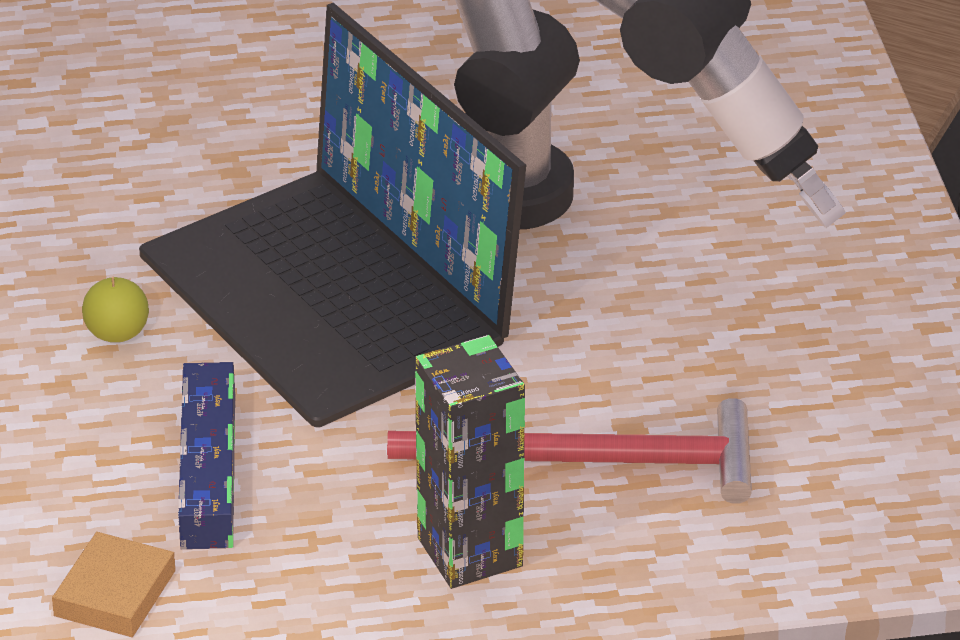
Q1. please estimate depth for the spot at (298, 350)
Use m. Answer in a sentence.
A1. The depth is 3.22 m.

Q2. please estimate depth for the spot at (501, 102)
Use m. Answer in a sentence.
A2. The depth is 3.29 m.

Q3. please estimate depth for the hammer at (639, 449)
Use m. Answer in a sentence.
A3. The depth is 3.10 m.

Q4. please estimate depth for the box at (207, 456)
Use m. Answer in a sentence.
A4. The depth is 3.07 m.

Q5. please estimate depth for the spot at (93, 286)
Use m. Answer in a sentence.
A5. The depth is 3.23 m.

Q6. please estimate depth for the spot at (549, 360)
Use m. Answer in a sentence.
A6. The depth is 3.23 m.

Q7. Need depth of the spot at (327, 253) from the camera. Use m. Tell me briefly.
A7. Maybe 3.33 m.

